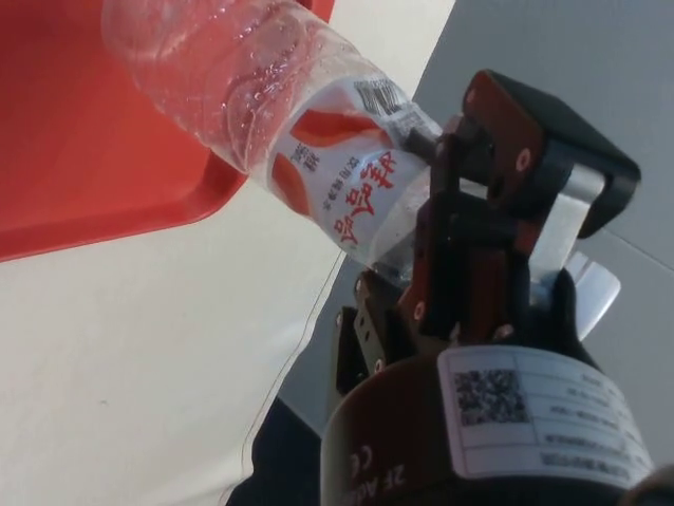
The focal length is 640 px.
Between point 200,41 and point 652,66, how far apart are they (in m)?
0.828

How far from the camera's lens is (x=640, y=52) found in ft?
2.918

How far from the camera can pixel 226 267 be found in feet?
1.674

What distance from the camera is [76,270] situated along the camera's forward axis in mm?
385

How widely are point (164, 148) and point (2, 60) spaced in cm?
11.1

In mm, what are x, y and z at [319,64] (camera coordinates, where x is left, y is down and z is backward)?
(6, -63, -218)

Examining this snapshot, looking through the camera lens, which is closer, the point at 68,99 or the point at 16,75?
the point at 16,75

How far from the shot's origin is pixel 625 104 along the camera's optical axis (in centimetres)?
92.1

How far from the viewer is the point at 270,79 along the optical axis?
22.2cm

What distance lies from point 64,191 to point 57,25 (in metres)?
0.090

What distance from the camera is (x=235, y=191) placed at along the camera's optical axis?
0.441 m

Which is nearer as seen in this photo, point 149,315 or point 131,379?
point 149,315

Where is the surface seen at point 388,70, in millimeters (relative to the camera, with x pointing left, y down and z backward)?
(-41, -145, -516)

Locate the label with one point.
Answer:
(348, 174)

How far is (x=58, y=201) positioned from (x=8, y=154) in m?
0.043

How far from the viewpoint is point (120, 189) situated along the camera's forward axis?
36.8cm

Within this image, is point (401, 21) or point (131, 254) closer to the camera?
point (131, 254)

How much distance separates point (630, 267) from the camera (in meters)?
0.973
